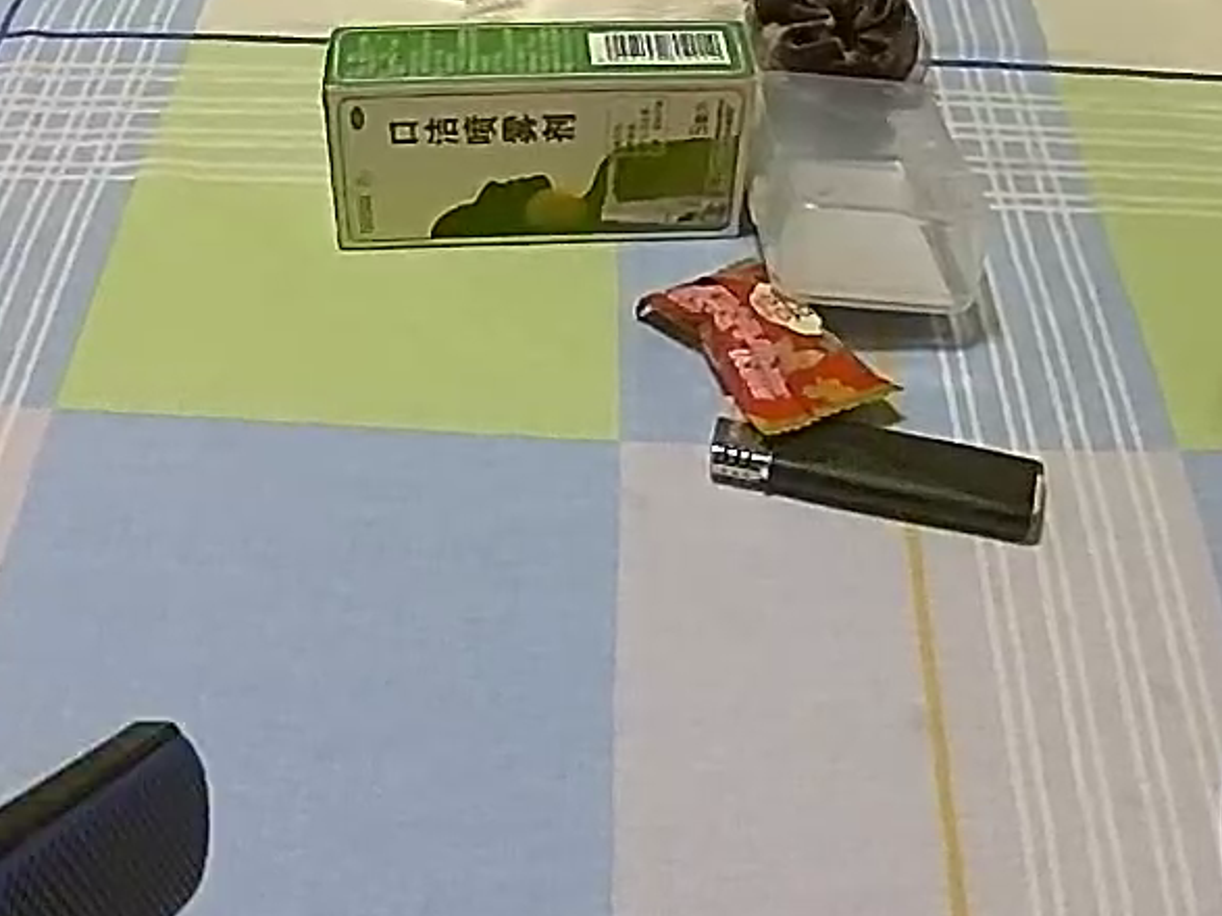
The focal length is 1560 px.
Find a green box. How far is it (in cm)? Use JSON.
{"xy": [533, 136], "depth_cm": 40.9}
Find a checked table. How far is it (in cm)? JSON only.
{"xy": [388, 625], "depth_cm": 34.0}
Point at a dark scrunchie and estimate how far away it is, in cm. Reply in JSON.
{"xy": [835, 11], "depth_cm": 47.2}
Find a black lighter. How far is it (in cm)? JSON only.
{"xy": [877, 479], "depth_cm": 37.1}
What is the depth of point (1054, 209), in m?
0.46
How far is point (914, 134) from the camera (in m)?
0.47
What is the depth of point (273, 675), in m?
0.33
